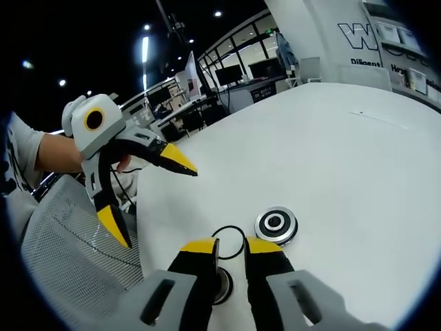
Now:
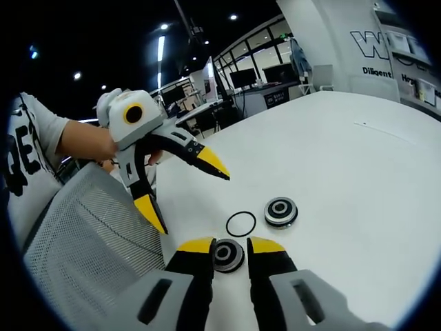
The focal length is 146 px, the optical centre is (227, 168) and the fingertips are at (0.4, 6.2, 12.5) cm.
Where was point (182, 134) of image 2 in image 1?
[145, 134]
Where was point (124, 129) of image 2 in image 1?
[87, 137]
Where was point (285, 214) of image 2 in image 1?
[282, 231]
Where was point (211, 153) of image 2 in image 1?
[176, 149]
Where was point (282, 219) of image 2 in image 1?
[279, 238]
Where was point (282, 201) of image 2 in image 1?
[276, 213]
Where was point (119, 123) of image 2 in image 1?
[81, 131]
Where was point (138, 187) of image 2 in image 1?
[102, 198]
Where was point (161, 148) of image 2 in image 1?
[129, 153]
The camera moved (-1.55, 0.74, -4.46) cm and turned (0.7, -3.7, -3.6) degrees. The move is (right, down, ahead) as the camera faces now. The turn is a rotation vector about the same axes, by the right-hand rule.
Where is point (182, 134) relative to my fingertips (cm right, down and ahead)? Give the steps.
In image 1: (145, 134)
Lens distortion: too large to triangulate
Depth ~ 19.0 cm
Right of the camera ~ -6.1 cm
Down from the camera ~ -4.7 cm
From the fingertips = (right, down, depth) - fingertips = (-6.1, -4.7, 19.0) - (0.4, 6.2, 12.5) = (-6.5, -10.9, 6.5) cm
Between the fingers? no
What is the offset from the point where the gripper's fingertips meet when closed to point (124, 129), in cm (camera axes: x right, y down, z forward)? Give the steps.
In image 1: (87, 137)
Lens distortion: too large to triangulate
Depth ~ 14.4 cm
Right of the camera ~ -12.8 cm
Down from the camera ~ -4.9 cm
From the fingertips = (right, down, depth) - fingertips = (-12.8, -4.9, 14.4) - (0.4, 6.2, 12.5) = (-13.2, -11.1, 1.9) cm
Between the fingers? no
